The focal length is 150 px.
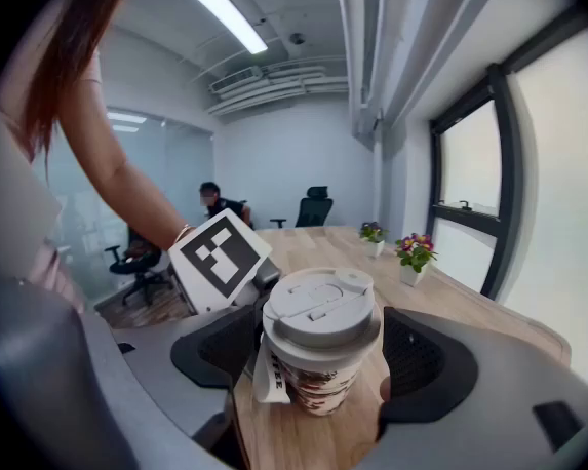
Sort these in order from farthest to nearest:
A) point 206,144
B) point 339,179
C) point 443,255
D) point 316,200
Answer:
point 206,144 > point 339,179 > point 316,200 > point 443,255

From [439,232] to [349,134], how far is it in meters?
2.046

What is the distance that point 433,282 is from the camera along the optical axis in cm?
36.1

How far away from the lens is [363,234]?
598mm

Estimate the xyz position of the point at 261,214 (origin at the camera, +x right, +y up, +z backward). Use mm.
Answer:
(-653, 395, -3058)

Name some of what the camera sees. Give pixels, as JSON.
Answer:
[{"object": "patterned paper-style travel cup", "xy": [317, 377]}, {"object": "white lid", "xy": [321, 307]}]

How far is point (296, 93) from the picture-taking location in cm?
206.3

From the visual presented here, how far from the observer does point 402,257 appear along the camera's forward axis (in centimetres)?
37.2

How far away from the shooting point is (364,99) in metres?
1.296

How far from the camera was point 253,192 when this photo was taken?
9.818 feet

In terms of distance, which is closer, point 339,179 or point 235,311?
point 235,311

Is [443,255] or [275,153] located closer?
[443,255]

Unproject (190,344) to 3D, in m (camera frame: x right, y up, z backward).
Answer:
(-0.038, -0.039, -0.045)

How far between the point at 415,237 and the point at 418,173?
1294mm

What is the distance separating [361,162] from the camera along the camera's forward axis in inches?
88.56

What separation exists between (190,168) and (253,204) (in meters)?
1.371

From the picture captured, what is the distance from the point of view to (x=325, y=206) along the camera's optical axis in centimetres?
195.9

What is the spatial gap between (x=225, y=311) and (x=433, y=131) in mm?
1889
